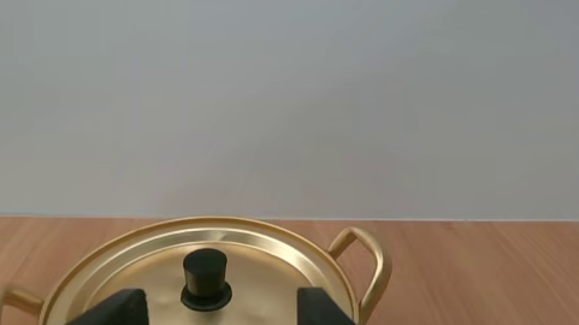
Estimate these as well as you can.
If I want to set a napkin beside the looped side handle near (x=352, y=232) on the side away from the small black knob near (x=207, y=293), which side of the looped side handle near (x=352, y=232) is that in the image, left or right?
right
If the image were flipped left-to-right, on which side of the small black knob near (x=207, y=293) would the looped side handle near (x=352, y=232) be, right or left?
left
